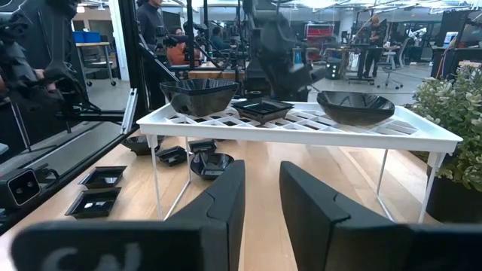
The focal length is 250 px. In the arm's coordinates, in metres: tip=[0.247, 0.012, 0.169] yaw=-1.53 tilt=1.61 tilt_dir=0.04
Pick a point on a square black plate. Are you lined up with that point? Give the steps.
Square black plate: pixel (104, 176)
Spot straight below the gripper: below the image
Gap right in the image ≈ -0.262 m
Gap up in the image ≈ 0.306 m
Image right, in the arm's axes = (cos(yaw), sin(yaw)) = (cos(-1.53), sin(-1.53)) = (0.041, -0.999)
Image up, in the arm's axes = (-sin(yaw), cos(yaw)) = (0.999, 0.041)
Move = gap right · image right + gap up · image up = -0.262 · (0.041, -0.999) + 0.306 · (0.999, 0.041) = (0.295, 0.274) m
Target = tip + move = (0.247, 0.012) + (0.295, 0.274) = (0.542, 0.286) m
Length of the move = √(0.295² + 0.274²) = 0.403 m
Lined up (within 0.02 m)? 0.403 ≥ 0.02, so no
